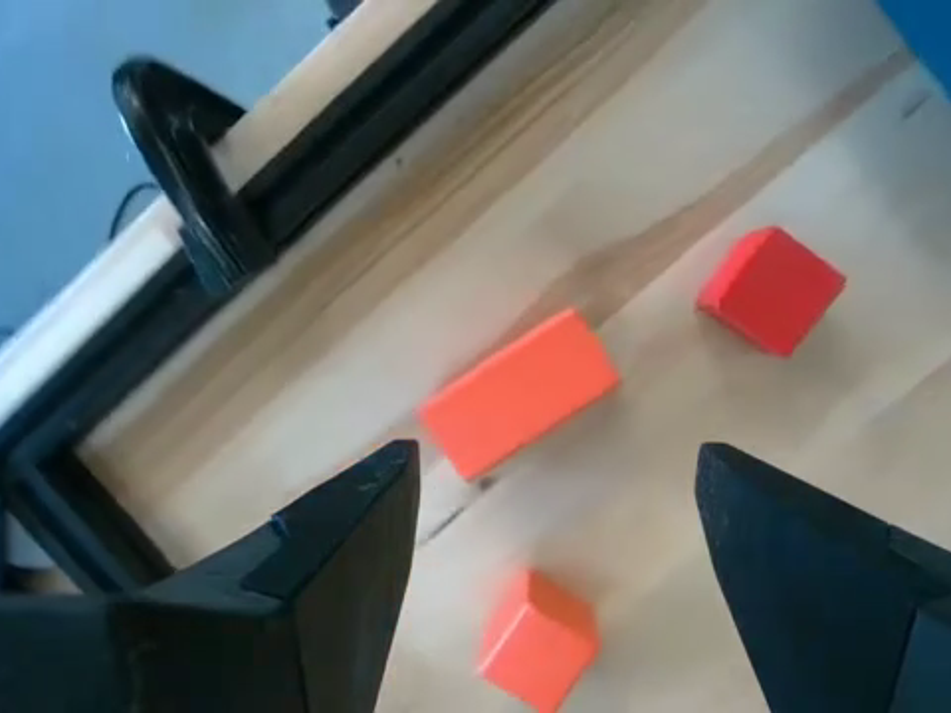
(1) In the picture, if the red cube at (771,290) slid a little to the right, would the sideways gap between the red cube at (771,290) and the oblong block at (516,391) widen?
Solution: yes
(2) To swap the orange-red cube at (537,632) and the red cube at (771,290), which way should someone at the camera slide the orange-red cube at (537,632), left or right?
Solution: right
